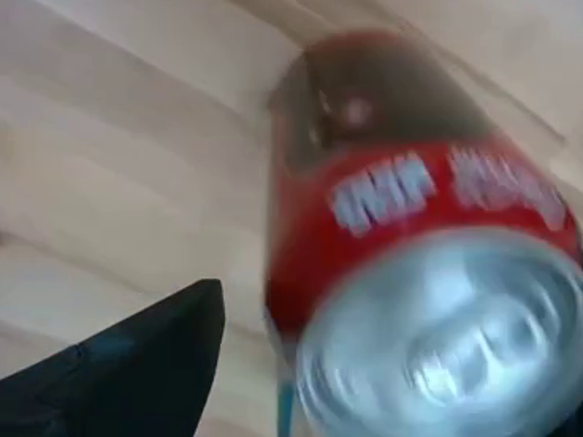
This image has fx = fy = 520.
Q: Say how far the tool tip is from the red cola can at <433, 307>. I need it in metres. Format: JSON
A: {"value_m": 0.025}
